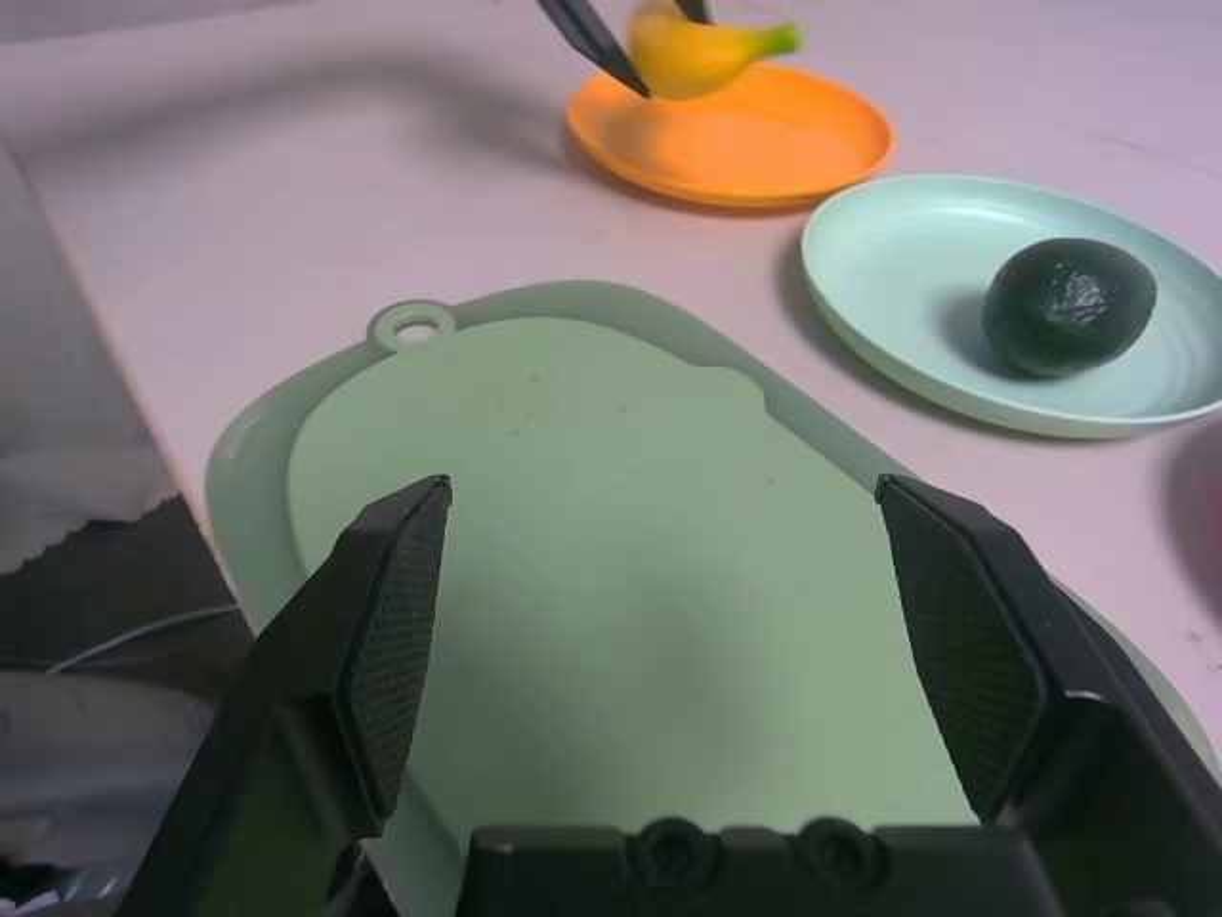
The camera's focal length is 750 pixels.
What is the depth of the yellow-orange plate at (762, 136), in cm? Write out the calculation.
Physical size ≈ 19.1 cm
Edge pixels: (575, 136), (892, 136)
Apparent size = 892 − 575 = 317 px
Depth = focal length × physical size ÷ apparent size = 750 × 19.1 ÷ 317 = 45.2 cm
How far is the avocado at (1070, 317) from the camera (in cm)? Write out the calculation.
Physical size ≈ 5.2 cm
Edge pixels: (1070, 239), (1070, 373)
Apparent size = 373 − 239 = 134 px
Depth = focal length × physical size ÷ apparent size = 750 × 5.2 ÷ 134 = 29.1 cm
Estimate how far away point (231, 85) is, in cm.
52.3
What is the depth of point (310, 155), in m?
0.453
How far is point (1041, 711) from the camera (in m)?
0.079
